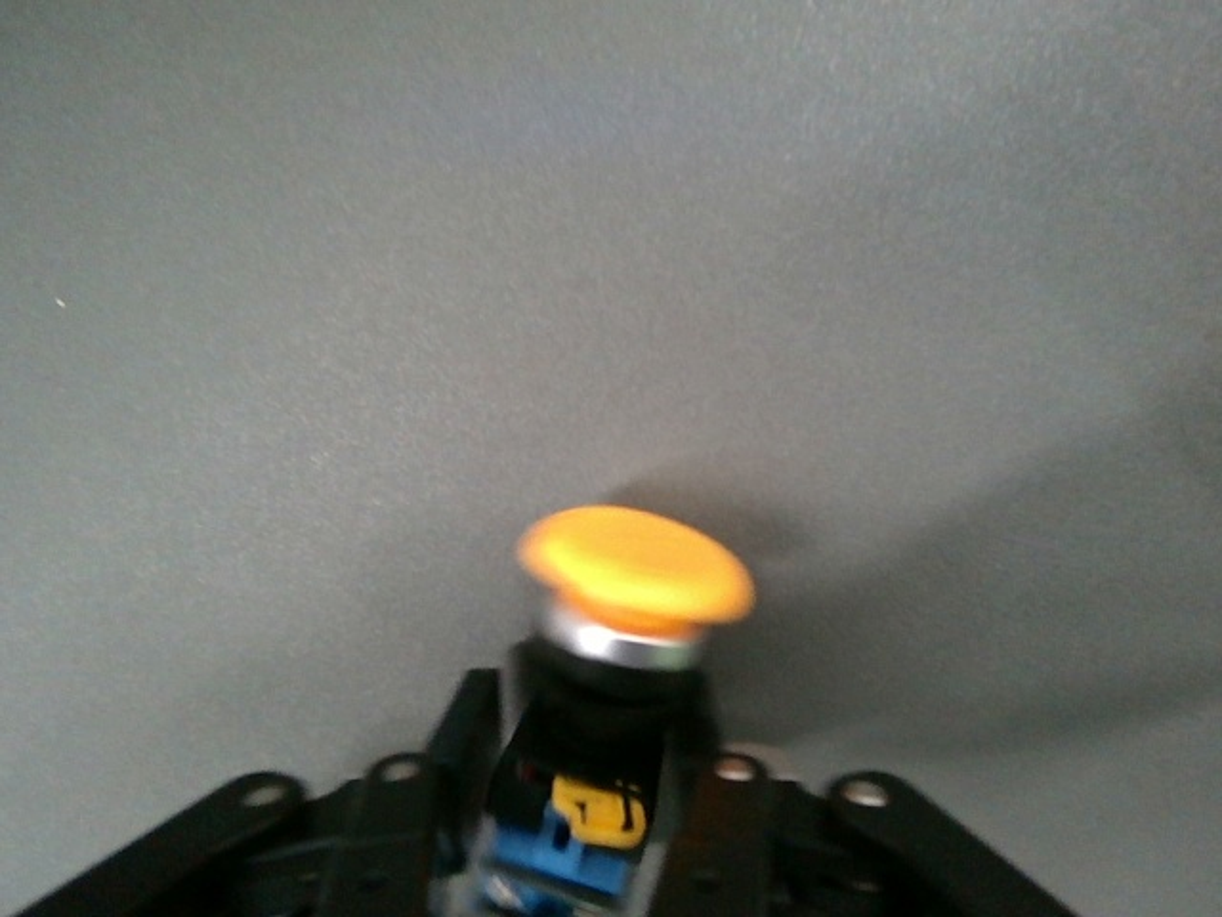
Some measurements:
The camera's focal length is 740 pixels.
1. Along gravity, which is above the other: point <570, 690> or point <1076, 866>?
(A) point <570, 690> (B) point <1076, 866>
A
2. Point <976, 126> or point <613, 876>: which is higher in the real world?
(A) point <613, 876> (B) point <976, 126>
A
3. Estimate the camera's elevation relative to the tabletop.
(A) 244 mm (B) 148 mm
B
